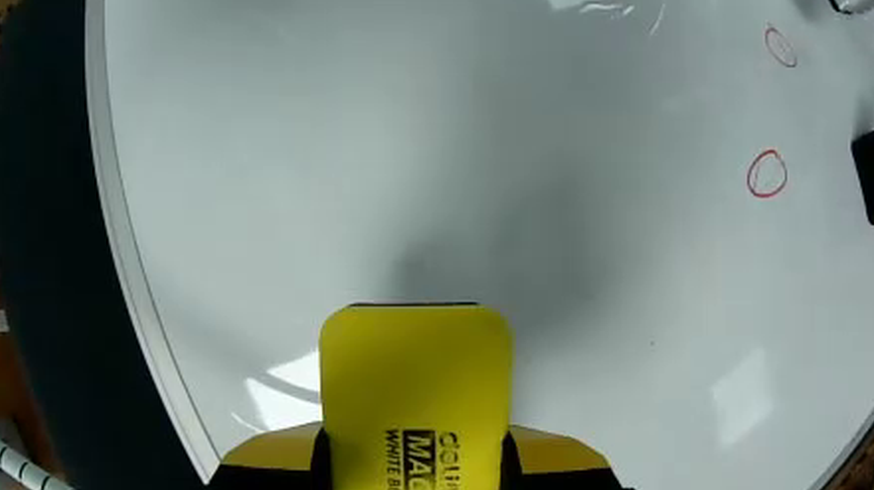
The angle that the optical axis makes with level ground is 85 degrees.
